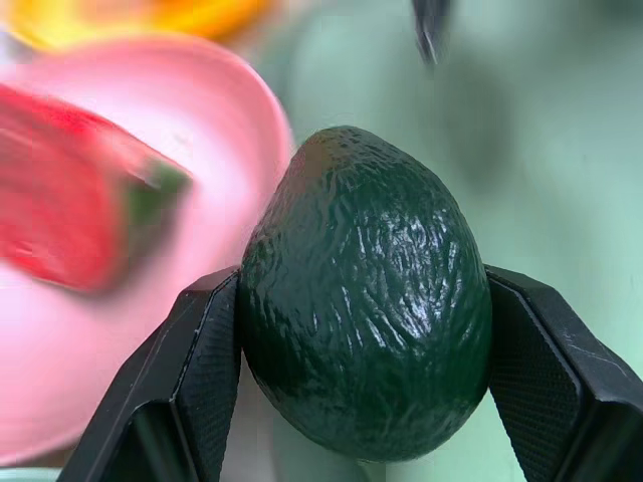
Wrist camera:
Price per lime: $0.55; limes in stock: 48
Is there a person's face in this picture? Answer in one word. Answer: No
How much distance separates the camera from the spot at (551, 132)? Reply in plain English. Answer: Approximately 6.5 inches.
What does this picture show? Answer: A dark green avocado is held between two black gripper fingers above a pale green surface, with a plate holding a red object nearby.
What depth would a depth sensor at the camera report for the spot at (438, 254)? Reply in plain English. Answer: About 2.9 inches from the camera.
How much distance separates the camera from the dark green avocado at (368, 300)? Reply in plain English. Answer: That's 2.8 inches.
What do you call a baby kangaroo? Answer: A joey
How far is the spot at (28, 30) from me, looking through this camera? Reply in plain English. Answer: Looks like 9.0 inches.
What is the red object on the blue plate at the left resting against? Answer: The plate at the left is pink, not blue.
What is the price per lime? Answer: The price per lime is $0.55.
